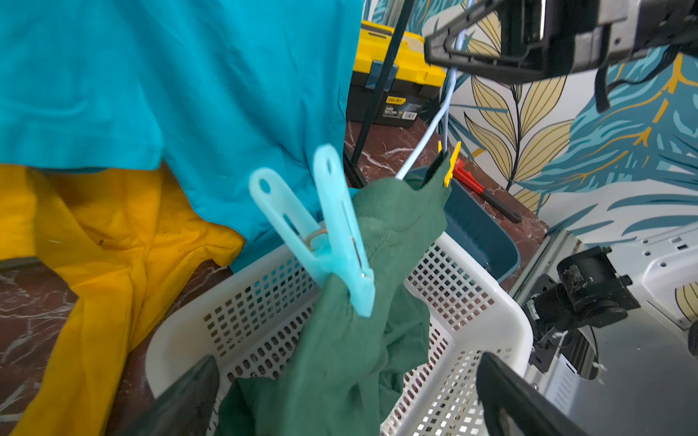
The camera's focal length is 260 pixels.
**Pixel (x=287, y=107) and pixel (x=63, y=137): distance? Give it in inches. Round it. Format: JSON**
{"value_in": 10}

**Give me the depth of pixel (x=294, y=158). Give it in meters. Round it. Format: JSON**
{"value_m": 0.44}

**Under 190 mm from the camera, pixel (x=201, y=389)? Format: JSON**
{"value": true}

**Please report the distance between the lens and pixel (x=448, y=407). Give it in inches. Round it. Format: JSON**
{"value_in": 12}

